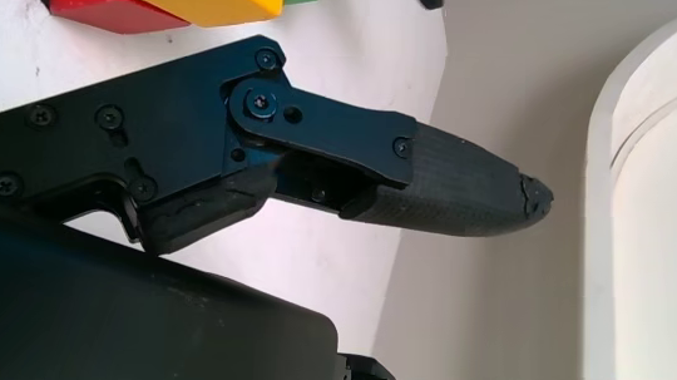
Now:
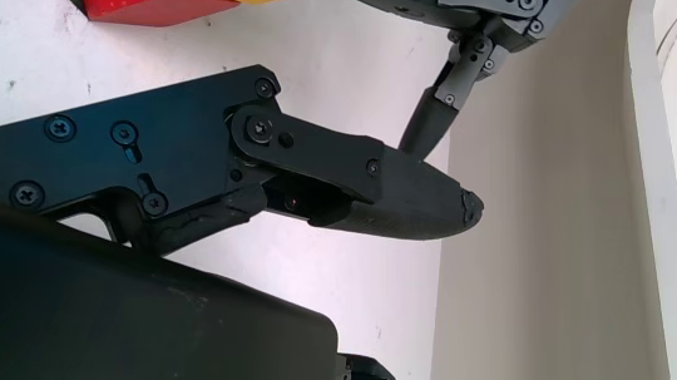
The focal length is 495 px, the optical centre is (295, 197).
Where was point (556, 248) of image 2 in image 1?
[497, 321]
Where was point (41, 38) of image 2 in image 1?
[0, 19]
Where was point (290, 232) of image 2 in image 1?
[220, 248]
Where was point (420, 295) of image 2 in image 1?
[355, 343]
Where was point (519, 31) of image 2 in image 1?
moved
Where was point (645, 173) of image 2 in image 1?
[583, 259]
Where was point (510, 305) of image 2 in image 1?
[446, 370]
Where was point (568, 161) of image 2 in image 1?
[521, 239]
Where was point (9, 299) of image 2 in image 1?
on the gripper
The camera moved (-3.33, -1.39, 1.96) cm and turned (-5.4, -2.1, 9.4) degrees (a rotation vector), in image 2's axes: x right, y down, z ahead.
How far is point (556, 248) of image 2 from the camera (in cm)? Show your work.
In image 1: (497, 321)
Lens distortion: small
Corrected for the turn = (497, 321) rotated by (5.4, 2.1, -9.4) degrees = (529, 238)
Shift in x = 529 - 556 = -27 px
Pixels from centre = 529 - 295 = 234 px
Depth = (focal length * move right - pixels from centre * move ahead) / shift = (495 * (-3.33) - 234 * 1.96) / (-27) = (-1648.35 - 458.64) / (-27) = -2106.99 / (-27) = 78.0 cm
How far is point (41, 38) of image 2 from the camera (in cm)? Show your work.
In image 1: (0, 19)
Lens distortion: small
Corrected for the turn = (0, 19) rotated by (5.4, 2.1, -9.4) degrees = (-14, 20)
Shift in x = -14 - 41 = -55 px
Pixels from centre = -14 - 295 = -309 px
Depth = (focal length * move right - pixels from centre * move ahead) / shift = (495 * (-3.33) - (-309) * 1.96) / (-55) = (-1648.35 - (-605.64)) / (-55) = -1042.71 / (-55) = 19.0 cm
